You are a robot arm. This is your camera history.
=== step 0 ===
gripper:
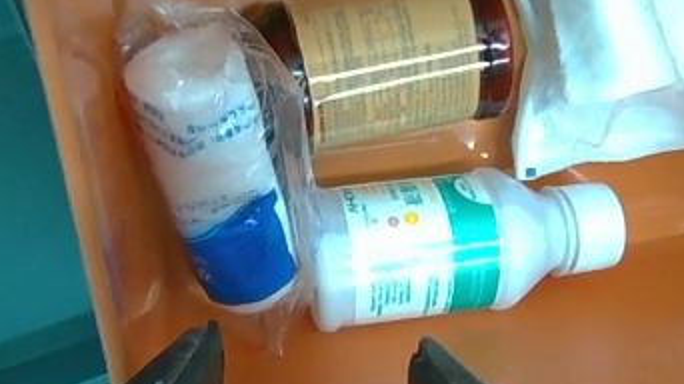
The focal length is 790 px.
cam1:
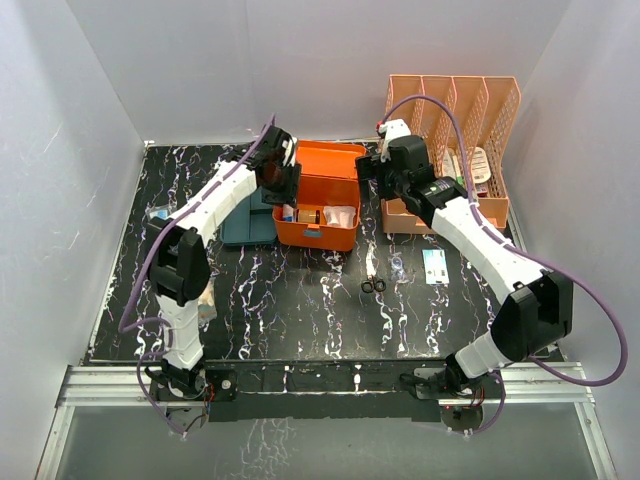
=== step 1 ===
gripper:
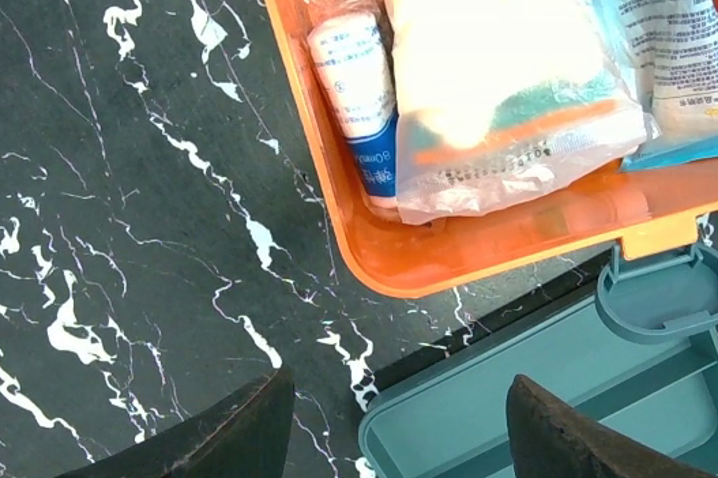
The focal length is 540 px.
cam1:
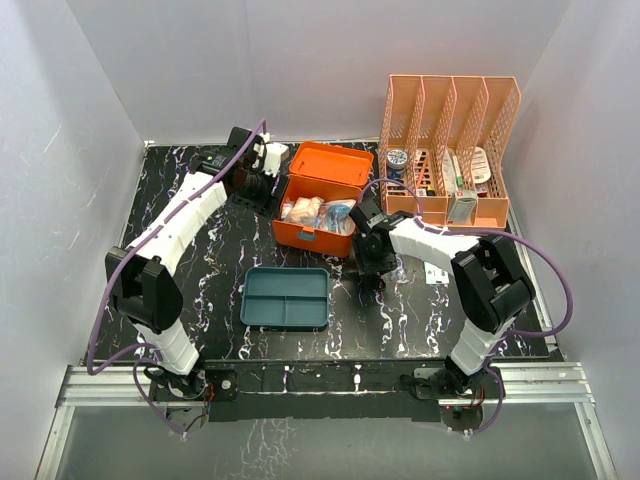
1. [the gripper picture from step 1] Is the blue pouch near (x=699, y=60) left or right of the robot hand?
right
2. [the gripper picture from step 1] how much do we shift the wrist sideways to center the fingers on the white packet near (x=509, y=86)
right by 1.6 inches
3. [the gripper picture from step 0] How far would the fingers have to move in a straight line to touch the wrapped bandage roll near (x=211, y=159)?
2.2 inches
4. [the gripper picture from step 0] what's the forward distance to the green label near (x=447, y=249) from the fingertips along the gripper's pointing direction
2.6 inches
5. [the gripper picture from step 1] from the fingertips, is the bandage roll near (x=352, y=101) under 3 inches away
no
